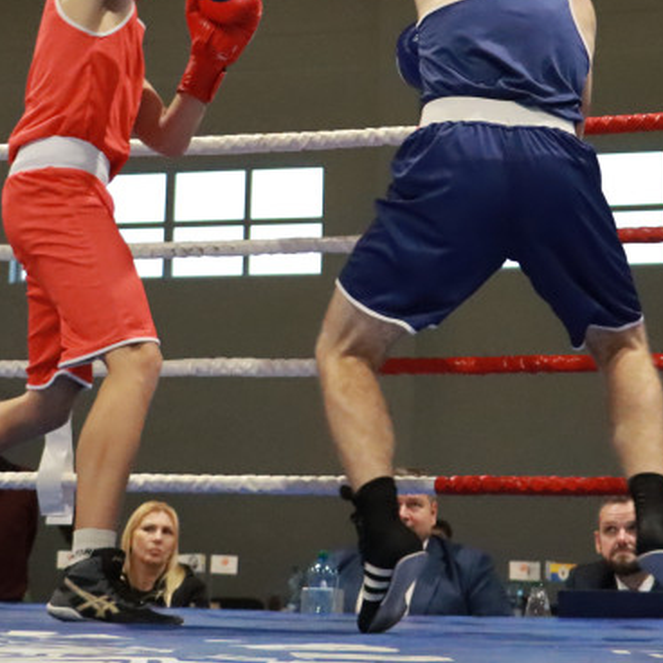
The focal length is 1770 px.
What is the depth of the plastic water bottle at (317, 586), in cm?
610.2
